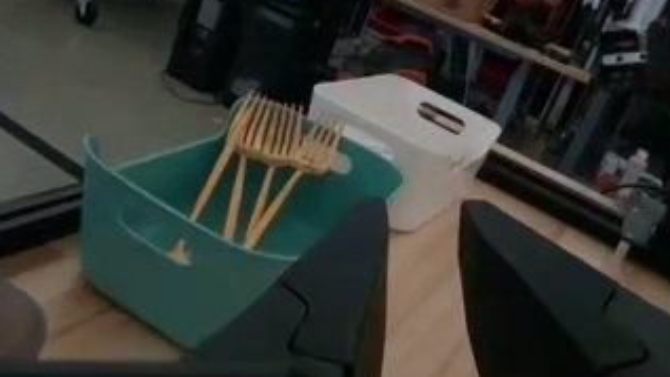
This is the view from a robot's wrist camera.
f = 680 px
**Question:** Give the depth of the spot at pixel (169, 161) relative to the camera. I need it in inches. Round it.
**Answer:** Approx. 18 inches.

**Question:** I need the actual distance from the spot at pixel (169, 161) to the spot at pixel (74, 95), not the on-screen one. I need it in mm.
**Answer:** Approx. 2433 millimeters.

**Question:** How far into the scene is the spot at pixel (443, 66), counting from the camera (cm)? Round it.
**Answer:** Approx. 313 centimeters.

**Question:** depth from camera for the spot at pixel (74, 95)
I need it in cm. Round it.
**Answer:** Approx. 268 centimeters.

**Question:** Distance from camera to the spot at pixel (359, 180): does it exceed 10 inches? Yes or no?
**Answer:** Yes.

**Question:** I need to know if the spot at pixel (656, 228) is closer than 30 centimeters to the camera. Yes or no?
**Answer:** No.

